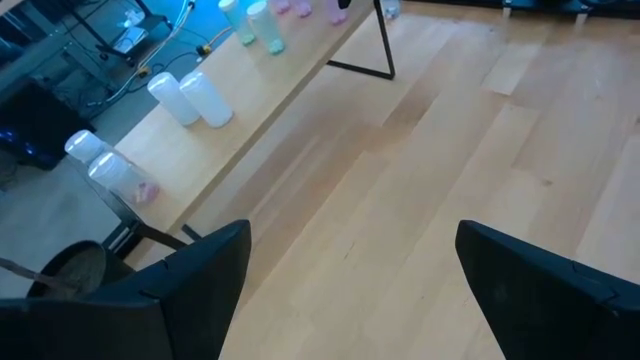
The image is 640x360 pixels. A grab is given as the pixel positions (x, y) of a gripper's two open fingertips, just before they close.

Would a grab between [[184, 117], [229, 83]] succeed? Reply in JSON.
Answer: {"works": true}

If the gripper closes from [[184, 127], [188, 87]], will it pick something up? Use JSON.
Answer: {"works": false, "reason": "slips"}

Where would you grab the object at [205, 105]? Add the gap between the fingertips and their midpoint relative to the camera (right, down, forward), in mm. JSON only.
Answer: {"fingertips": [[187, 114], [225, 86]], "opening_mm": 54, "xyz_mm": [-135, -96, 374]}

